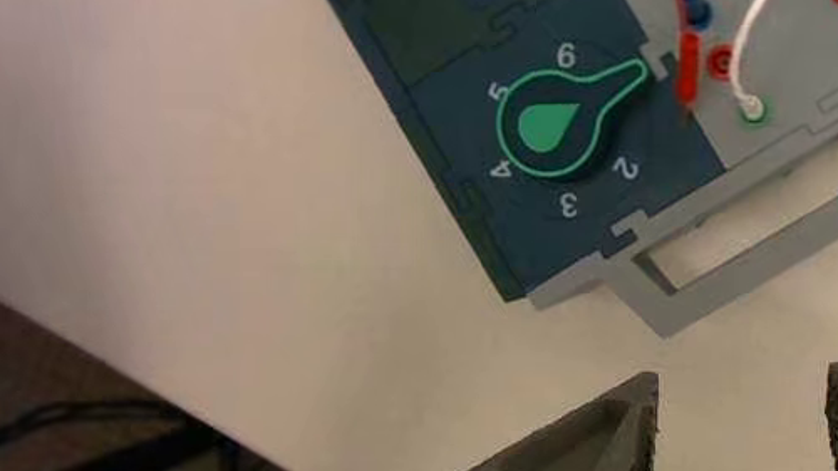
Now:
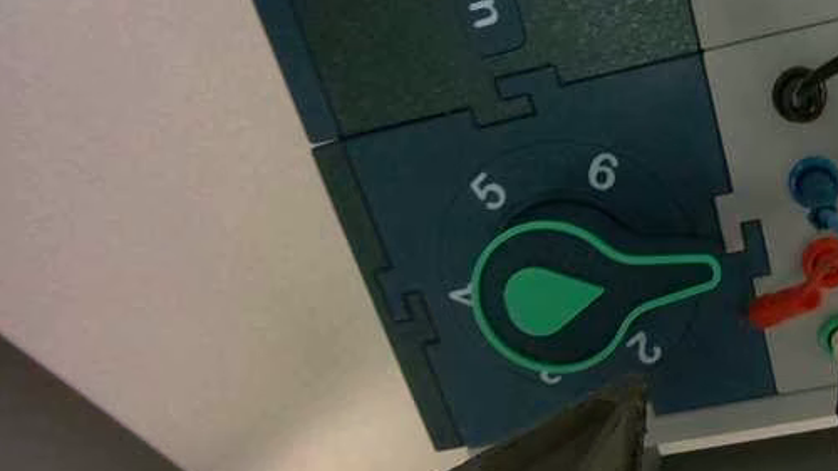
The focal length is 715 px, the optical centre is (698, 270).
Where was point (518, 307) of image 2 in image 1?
[529, 136]
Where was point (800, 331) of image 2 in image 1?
[722, 114]
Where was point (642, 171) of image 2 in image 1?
[590, 45]
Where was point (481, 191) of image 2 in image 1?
[496, 94]
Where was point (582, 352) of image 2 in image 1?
[575, 155]
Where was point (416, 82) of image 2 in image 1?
[444, 40]
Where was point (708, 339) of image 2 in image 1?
[665, 145]
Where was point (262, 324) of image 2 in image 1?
[377, 337]
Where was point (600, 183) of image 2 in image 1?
[566, 63]
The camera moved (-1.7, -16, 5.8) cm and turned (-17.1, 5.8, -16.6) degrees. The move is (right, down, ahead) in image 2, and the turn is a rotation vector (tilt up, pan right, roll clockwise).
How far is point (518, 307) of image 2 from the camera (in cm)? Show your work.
Match in image 1: (529, 136)
Lens distortion: small
Without the rotation = (529, 136) rotated by (17.1, -5.8, 16.6) degrees = (512, -174)
Shift in y = -174 - 307 = -481 px
Pixels from centre = -174 - 270 = -444 px
Depth = (focal length · move down - pixels from centre · move ahead) / shift = (715 · (-16) - (-444) · 5.8) / (-481) = (-11440 - (-2575.2)) / (-481) = -8864.8 / (-481) = 18.4 cm
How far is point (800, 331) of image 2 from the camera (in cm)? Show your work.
Match in image 1: (722, 114)
Lens distortion: small
Without the rotation = (722, 114) rotated by (17.1, -5.8, 16.6) degrees = (731, -125)
Shift in y = -125 - 331 = -456 px
Pixels from centre = -125 - 270 = -395 px
Depth = (focal length · move down - pixels from centre · move ahead) / shift = (715 · (-16) - (-395) · 5.8) / (-456) = (-11440 - (-2291)) / (-456) = -9149 / (-456) = 20.1 cm
